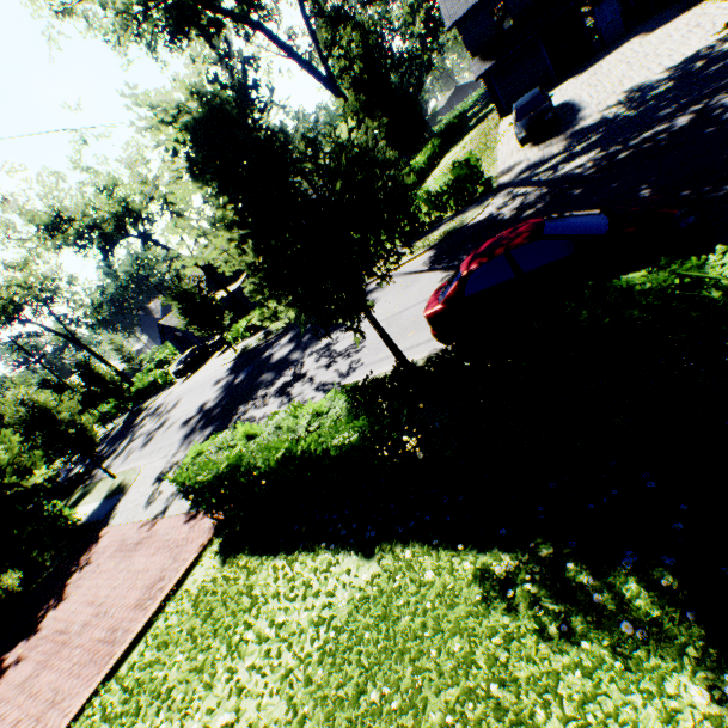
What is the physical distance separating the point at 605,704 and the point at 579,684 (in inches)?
8.6

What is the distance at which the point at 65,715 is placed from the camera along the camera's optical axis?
6536 millimetres

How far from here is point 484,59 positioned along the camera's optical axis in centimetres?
2595

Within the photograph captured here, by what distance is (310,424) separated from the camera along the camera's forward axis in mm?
6918

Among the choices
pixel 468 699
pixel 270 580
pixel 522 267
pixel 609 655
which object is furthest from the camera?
pixel 522 267

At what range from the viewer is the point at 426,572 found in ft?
15.3

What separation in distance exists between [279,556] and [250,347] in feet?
65.4

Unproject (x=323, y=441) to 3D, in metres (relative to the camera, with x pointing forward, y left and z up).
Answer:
(6.10, 0.65, -1.23)

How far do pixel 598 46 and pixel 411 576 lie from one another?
1463 inches

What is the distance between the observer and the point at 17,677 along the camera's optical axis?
28.6 feet

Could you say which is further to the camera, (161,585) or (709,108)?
(709,108)

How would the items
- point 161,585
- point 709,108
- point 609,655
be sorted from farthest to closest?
point 709,108
point 161,585
point 609,655

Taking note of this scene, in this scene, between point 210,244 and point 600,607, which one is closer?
point 600,607

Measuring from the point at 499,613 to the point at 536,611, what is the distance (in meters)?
0.37

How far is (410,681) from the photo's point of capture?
3777 millimetres

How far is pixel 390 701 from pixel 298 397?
9633mm

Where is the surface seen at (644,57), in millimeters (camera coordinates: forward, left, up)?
(17374, -12811, 13995)

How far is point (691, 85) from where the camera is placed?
12389 millimetres

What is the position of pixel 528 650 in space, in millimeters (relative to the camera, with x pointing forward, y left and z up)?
(3434, -1460, -2542)

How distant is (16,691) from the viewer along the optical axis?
8.18 m

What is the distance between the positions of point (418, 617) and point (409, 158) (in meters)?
66.1

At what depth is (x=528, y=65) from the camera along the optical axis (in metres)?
25.9
